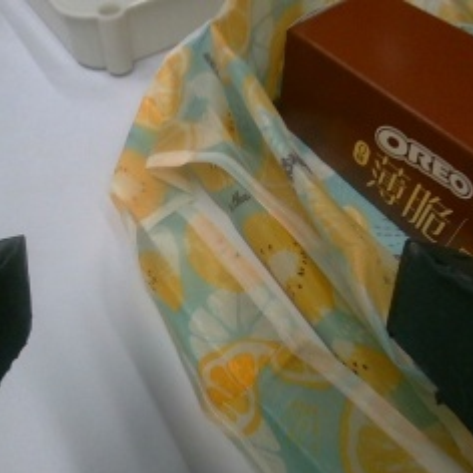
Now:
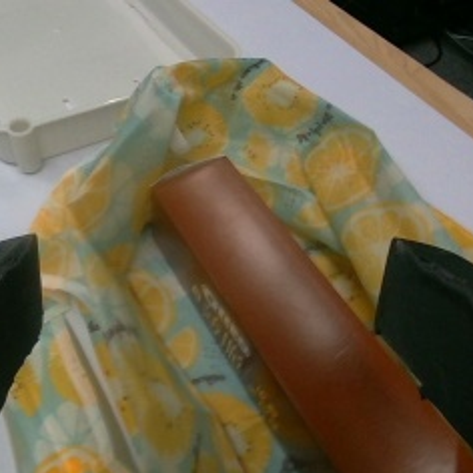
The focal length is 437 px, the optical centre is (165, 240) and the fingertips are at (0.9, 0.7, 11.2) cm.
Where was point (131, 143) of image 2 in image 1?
out of view
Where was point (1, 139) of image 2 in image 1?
[88, 30]
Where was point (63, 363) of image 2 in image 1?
[205, 247]
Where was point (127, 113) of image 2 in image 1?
out of view
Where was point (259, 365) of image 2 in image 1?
out of view
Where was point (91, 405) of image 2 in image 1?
[256, 286]
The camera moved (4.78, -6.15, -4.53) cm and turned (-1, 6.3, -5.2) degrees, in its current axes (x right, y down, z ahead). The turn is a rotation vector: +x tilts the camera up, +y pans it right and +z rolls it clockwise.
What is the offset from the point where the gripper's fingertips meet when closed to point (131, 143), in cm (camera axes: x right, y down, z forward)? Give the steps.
Same point in image 1: out of view, so can't triangulate
Depth: about 21.5 cm
Right of the camera = (x - centre x) * depth / focal length = (131 - 165) * 21.5 / 437 = -1.7 cm
Down from the camera = (y - centre y) * depth / focal length = (143 - 240) * 21.5 / 437 = -4.8 cm
From the fingertips = (right, down, depth) - fingertips = (-1.7, -4.8, 21.5) - (0.9, 0.7, 11.2) = (-2.6, -5.5, 10.3) cm
Is that point where the fingertips would close? no
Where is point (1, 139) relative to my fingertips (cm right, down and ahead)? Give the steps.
Same point in image 1: (88, 30)
Lens distortion: small
Corrected for the turn = (88, 30) rotated by (1, -6.3, 5.2) degrees = (57, 7)
Parallax in y = 7 - 139 = -132 px
Pixels from centre = 7 - 240 = -233 px
Depth = (focal length * move down - pixels from centre * move ahead) / parallax = (437 * (-6.15) - (-233) * (-4.53)) / (-132) = (-2687.55 - 1055.49) / (-132) = -3743.04 / (-132) = 28.4 cm
Right of the camera = (x - centre x) * depth / focal length = (1 - 165) * 28.4 / 437 = -10.7 cm
Down from the camera = (y - centre y) * depth / focal length = (139 - 240) * 28.4 / 437 = -6.6 cm
From the fingertips = (right, down, depth) - fingertips = (-10.7, -6.6, 28.4) - (0.9, 0.7, 11.2) = (-11.6, -7.3, 17.2) cm
Is that point where the fingertips would close? no
